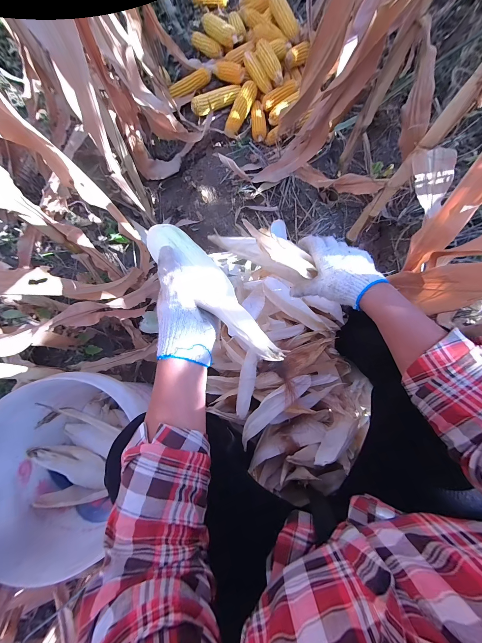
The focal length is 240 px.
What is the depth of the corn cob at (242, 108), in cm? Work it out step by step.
Endpoints: (253, 81), (228, 136)
True size ~ 22.0 cm
Size in the image = sqrt((253 - 228)**2 + (136 - 81)**2) = 60 px
Depth = focal length * true size / size in the image = 240 * 22.0 / 60 = 88.0 cm
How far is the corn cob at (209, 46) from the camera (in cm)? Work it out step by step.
Endpoints: (191, 36), (222, 56)
True size ~ 14.3 cm
Size in the image = sqrt((222 - 191)**2 + (56 - 36)**2) = 37 px
Depth = focal length * true size / size in the image = 240 * 14.3 / 37 = 92.8 cm
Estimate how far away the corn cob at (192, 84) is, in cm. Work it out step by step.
Endpoints: (171, 95), (211, 72)
True size ~ 17.6 cm
Size in the image = sqrt((211 - 171)**2 + (95 - 72)**2) = 46 px
Depth = focal length * true size / size in the image = 240 * 17.6 / 46 = 91.8 cm
